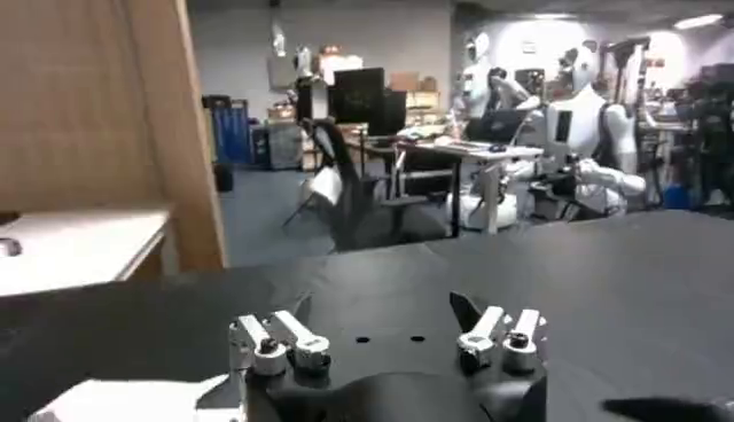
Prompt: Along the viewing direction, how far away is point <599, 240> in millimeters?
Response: 636

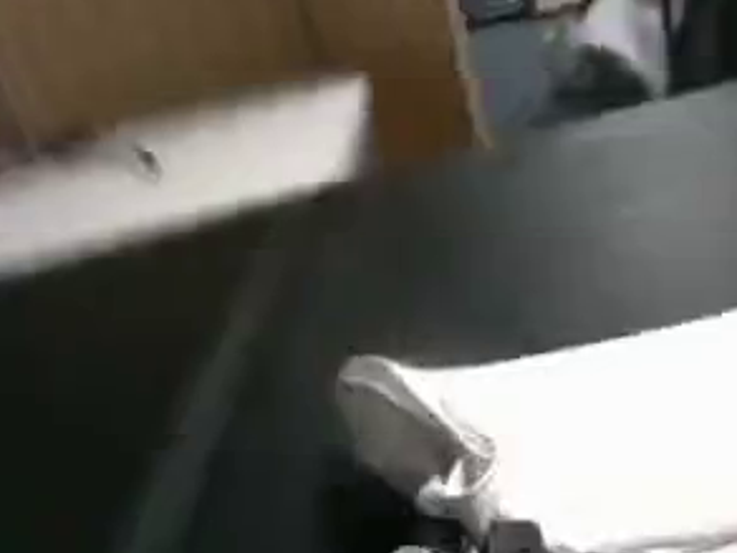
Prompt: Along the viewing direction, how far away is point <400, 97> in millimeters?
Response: 1171

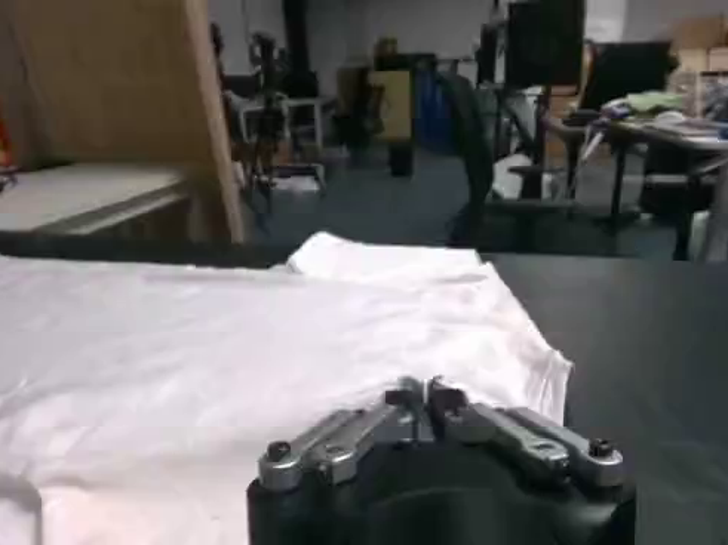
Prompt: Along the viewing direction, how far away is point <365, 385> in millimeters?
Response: 299

